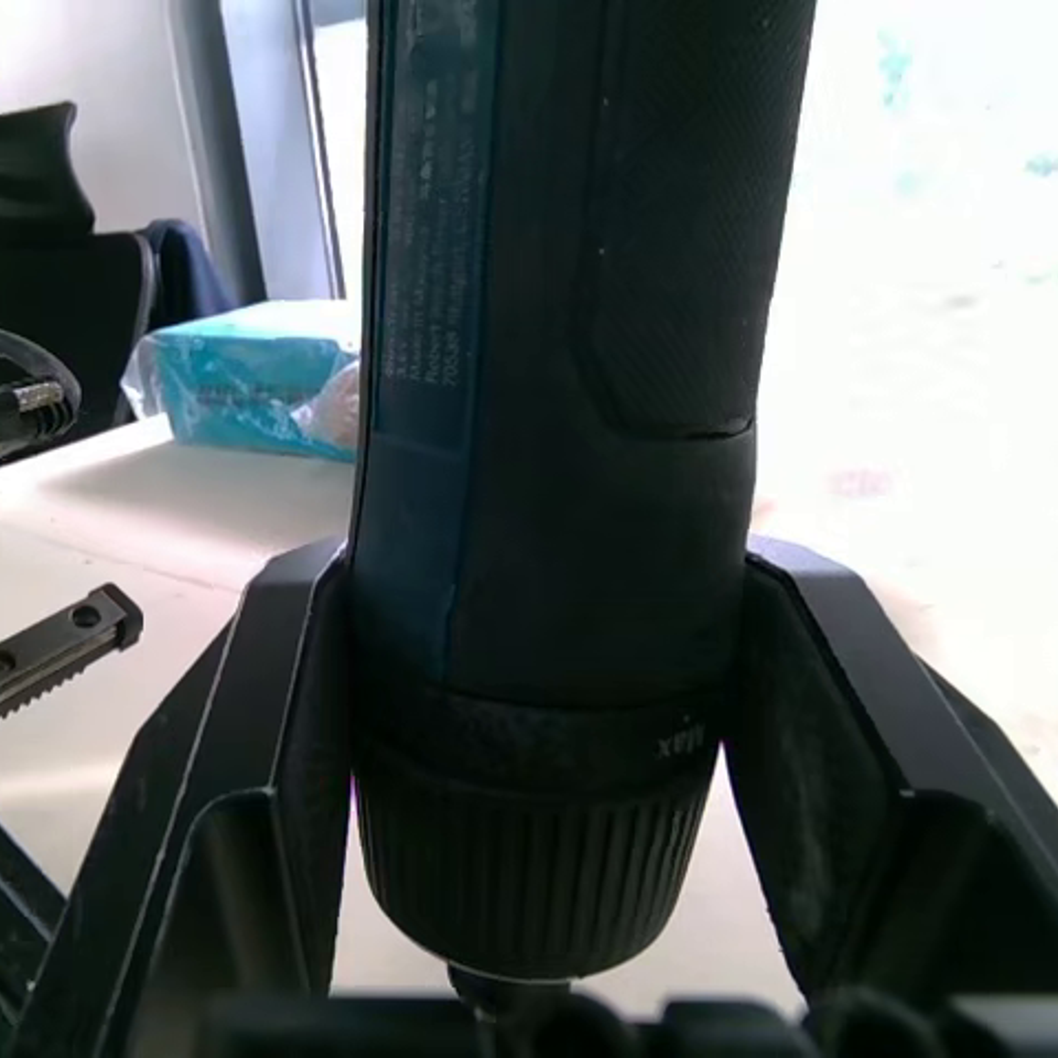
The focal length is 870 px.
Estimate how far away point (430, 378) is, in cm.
6.9
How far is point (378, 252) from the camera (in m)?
0.071
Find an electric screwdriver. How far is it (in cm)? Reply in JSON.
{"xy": [580, 164], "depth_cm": 6.1}
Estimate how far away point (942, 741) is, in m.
0.061
